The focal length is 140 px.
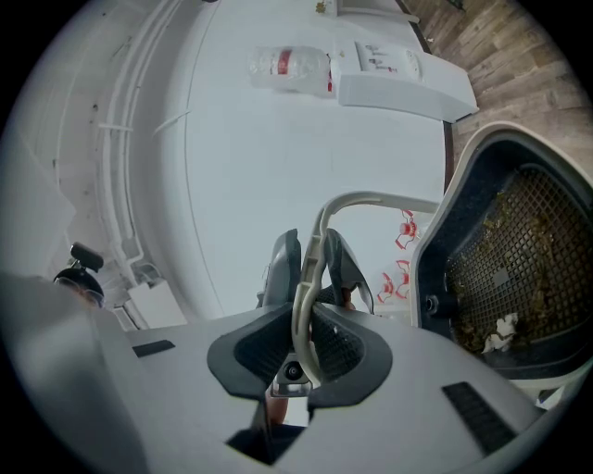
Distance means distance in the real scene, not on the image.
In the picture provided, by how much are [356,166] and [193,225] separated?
1.461 m

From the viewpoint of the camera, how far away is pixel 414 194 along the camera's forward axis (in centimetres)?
73.2

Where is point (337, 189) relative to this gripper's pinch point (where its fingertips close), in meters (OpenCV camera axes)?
(0.241, -0.343, 0.724)

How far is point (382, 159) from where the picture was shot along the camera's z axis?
719 mm

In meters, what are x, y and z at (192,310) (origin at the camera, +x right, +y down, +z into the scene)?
(-1.668, 1.158, 1.696)

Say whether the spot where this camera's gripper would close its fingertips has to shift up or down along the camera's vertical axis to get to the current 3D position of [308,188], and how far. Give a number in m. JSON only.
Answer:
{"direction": "up", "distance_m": 0.357}

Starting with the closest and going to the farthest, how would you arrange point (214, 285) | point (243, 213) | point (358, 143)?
point (358, 143) < point (243, 213) < point (214, 285)

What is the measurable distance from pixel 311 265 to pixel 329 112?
39.12 inches

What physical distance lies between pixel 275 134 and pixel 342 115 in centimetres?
44.0

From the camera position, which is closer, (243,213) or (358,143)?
(358,143)

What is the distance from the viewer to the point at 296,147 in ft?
2.618

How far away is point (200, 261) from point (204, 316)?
1.055 m

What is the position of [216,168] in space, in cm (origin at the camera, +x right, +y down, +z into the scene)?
(-65.7, -52.7, 94.2)

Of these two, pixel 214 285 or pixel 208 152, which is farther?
pixel 214 285

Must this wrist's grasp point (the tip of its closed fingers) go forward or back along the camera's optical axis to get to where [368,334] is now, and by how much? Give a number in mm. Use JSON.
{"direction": "back", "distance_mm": 48}

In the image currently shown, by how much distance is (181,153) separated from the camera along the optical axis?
955 mm

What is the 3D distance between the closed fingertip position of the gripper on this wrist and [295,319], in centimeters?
1.6

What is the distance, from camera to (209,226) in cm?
111.0

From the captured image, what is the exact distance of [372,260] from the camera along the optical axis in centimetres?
85.1

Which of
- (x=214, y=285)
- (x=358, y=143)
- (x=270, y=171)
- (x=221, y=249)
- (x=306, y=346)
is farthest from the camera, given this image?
(x=214, y=285)

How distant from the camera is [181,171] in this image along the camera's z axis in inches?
39.86

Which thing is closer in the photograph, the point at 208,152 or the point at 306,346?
the point at 306,346

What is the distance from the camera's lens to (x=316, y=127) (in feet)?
2.416

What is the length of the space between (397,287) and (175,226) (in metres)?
2.127

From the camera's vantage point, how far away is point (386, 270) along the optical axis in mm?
842

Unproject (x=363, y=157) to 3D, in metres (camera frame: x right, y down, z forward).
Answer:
(0.384, -0.473, 0.741)

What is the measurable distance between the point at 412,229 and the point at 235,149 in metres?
1.292
